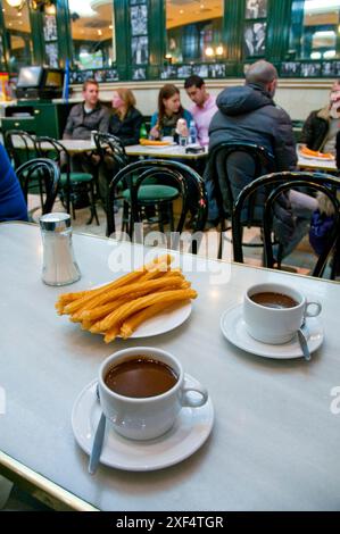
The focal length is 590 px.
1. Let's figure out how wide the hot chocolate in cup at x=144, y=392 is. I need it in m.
Close to 0.119 metres.
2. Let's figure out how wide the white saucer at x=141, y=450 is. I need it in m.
Close to 0.144 metres.
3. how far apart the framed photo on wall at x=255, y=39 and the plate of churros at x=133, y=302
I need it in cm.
Approximately 359.4 centimetres.
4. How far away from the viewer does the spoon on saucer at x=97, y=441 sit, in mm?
Somewhere near 632 millimetres.
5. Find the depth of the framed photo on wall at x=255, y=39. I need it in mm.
Roughly 4000 millimetres.
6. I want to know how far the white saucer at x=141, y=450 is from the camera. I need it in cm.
Approximately 63.2 centimetres.
